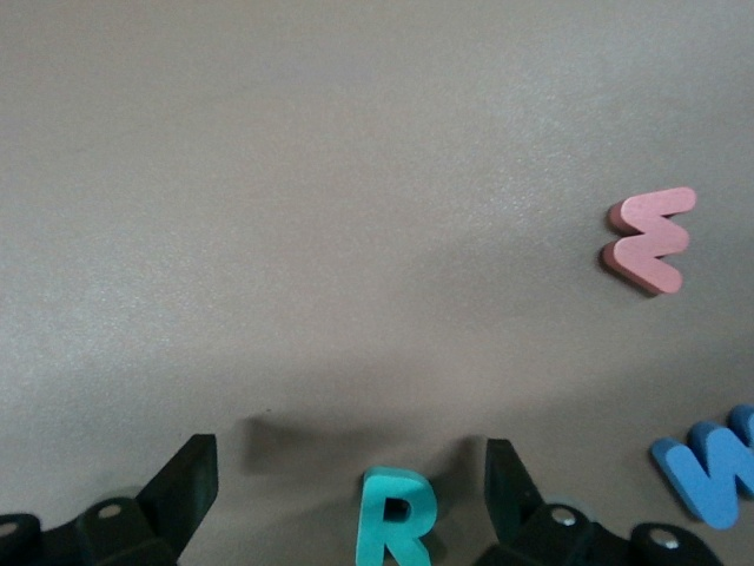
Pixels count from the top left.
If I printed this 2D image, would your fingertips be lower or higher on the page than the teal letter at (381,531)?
higher
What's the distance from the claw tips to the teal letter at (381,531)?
approx. 25mm
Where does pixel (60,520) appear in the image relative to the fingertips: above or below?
below
